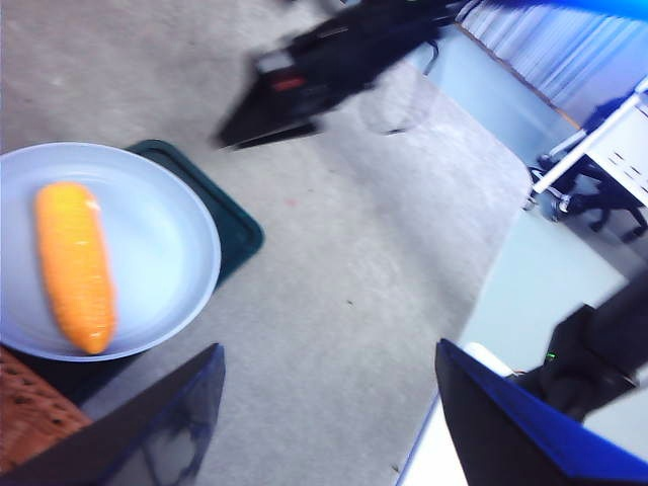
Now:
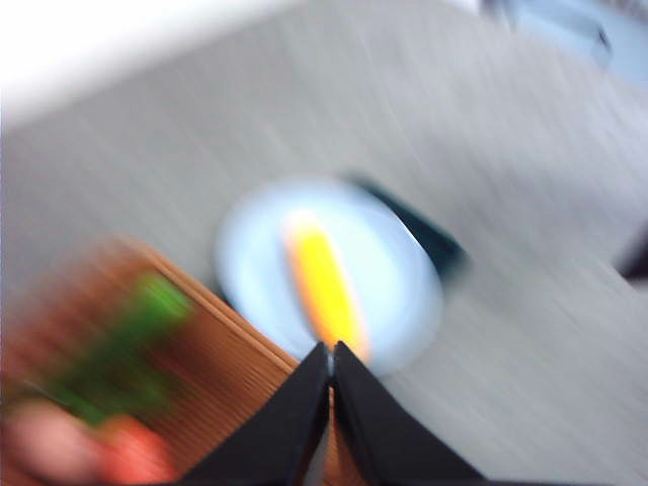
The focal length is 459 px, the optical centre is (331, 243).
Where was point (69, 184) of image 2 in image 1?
out of view
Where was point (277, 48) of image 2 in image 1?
out of view
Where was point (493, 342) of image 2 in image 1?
[288, 349]
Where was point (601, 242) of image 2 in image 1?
[401, 253]
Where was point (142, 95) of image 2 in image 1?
out of view
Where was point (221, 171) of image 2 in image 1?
out of view
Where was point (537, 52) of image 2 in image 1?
hidden
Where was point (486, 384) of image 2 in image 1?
[274, 393]
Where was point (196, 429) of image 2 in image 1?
out of view
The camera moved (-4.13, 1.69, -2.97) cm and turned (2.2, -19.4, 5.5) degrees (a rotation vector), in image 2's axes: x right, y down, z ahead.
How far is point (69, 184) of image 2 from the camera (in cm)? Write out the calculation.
Same point in image 1: out of view, so can't triangulate
Depth ≈ 49.3 cm
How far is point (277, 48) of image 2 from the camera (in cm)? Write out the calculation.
Same point in image 1: out of view, so can't triangulate
Depth ≈ 69.6 cm
